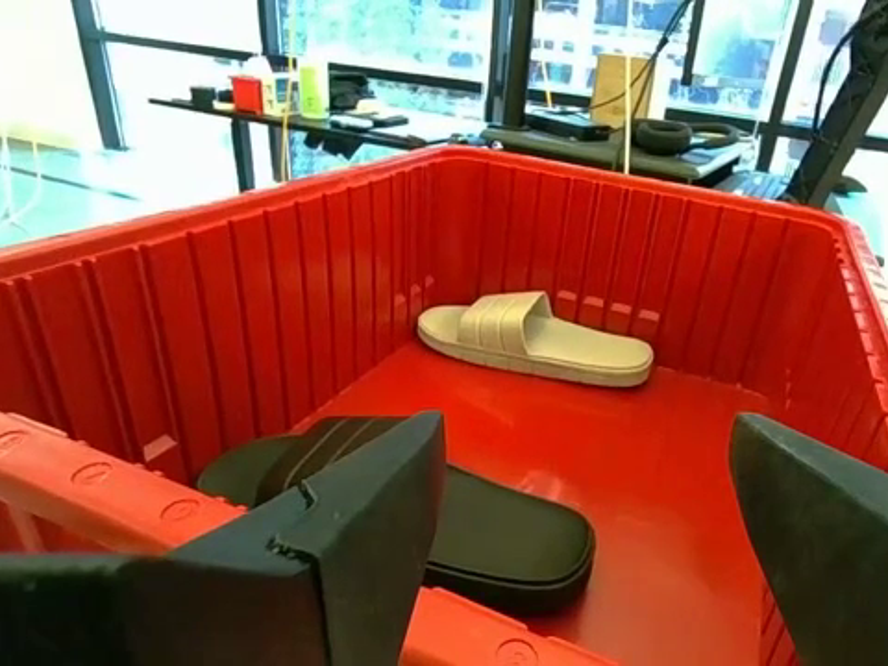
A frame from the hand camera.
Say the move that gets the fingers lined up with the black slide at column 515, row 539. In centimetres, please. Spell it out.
two centimetres to the left, nineteen centimetres down
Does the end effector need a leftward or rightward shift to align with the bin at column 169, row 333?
left
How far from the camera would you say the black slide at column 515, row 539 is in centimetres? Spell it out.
thirty-seven centimetres
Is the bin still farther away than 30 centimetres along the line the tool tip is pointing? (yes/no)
no
